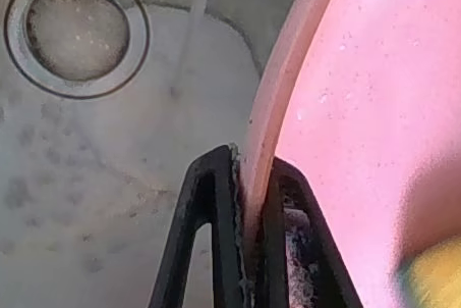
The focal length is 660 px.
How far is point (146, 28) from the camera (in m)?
0.559
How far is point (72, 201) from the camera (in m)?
0.512
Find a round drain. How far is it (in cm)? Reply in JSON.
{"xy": [73, 20], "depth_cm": 54.6}
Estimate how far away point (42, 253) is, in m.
0.498
